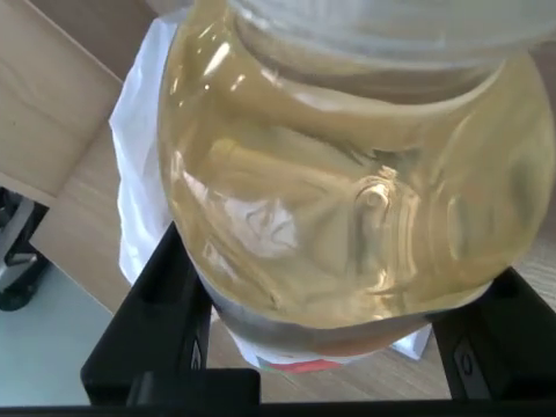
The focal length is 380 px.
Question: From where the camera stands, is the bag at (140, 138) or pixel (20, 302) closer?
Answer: The bag at (140, 138).

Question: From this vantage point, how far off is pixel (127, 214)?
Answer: 388 mm.

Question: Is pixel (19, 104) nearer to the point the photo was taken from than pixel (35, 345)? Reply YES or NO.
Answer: YES.

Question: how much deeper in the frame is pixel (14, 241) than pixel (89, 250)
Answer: 951 mm.

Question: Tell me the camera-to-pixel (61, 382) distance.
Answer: 1369 mm.

